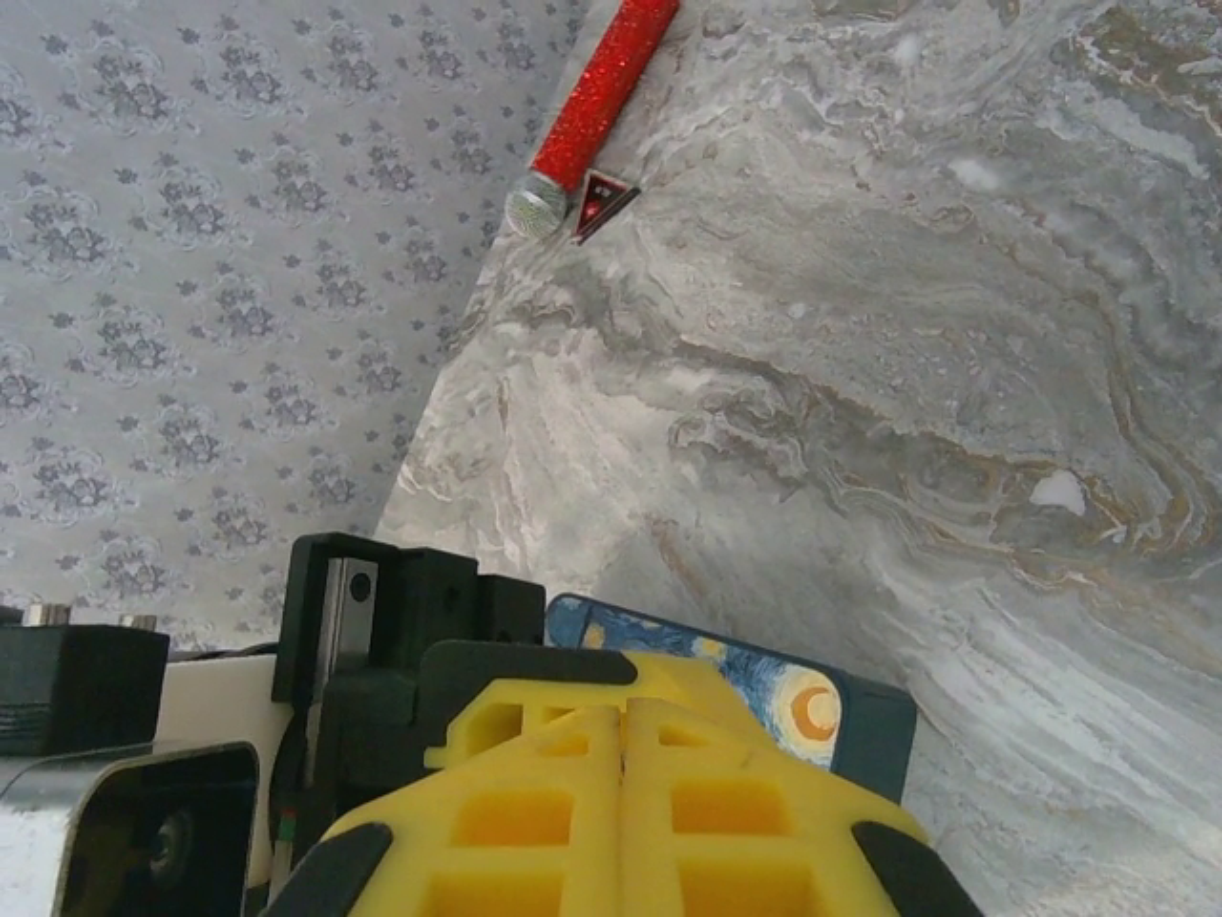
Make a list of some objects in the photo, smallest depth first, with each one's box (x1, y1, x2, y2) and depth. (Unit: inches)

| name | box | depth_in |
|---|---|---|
| small red black triangle | [573, 170, 640, 245] | 23.2 |
| red glitter microphone | [506, 0, 680, 239] | 23.5 |

